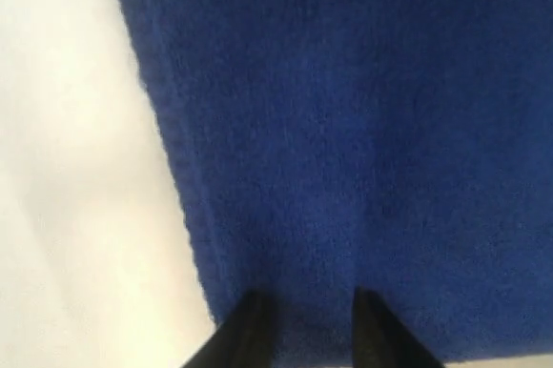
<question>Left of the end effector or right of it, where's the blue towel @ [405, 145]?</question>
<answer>right</answer>
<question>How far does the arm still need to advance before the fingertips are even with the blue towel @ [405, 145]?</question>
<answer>1.3 cm</answer>
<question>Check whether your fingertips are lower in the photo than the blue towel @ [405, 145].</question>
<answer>yes</answer>
